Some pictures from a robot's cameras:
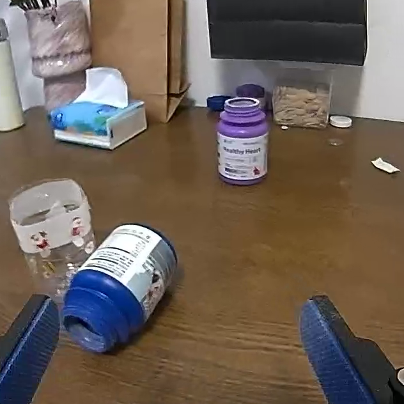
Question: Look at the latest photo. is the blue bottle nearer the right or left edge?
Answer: Left

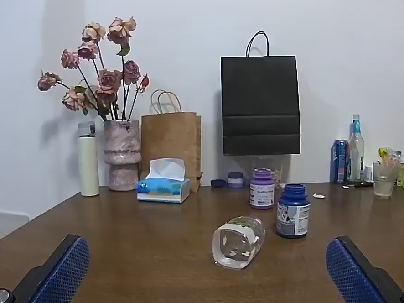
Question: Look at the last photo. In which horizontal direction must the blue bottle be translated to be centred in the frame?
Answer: Left

